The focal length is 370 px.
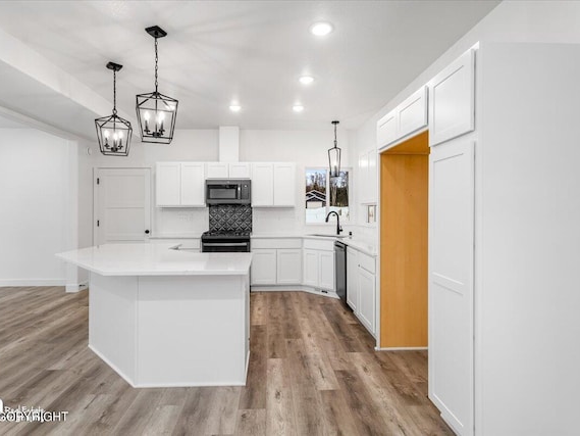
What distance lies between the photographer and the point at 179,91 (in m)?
4.39

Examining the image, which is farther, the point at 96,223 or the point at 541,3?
the point at 96,223

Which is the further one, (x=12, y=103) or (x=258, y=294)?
(x=258, y=294)

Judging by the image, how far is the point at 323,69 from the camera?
380 centimetres

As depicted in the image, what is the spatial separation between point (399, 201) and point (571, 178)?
5.42 ft

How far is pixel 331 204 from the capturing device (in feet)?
21.5

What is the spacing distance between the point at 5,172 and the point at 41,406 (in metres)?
5.25

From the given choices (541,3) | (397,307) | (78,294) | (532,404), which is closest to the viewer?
(532,404)

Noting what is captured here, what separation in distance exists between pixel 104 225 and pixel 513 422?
6.39 meters

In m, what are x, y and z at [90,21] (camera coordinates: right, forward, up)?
(-1.53, 2.78, 1.50)

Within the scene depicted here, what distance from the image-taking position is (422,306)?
11.5 feet

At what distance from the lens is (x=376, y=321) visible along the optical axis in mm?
3565

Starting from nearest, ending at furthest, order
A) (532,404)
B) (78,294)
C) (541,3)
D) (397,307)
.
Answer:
(532,404)
(541,3)
(397,307)
(78,294)

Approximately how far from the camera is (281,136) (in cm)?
650

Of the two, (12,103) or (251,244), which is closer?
(12,103)

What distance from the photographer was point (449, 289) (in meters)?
2.22

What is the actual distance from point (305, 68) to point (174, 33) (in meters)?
1.35

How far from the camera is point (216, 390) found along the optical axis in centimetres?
268

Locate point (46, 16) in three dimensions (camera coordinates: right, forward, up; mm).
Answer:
(-1829, 2718, 1507)

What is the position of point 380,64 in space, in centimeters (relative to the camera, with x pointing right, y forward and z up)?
(91, 370, 153)

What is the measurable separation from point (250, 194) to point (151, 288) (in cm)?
340

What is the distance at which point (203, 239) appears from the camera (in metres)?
5.67

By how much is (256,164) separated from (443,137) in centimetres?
412
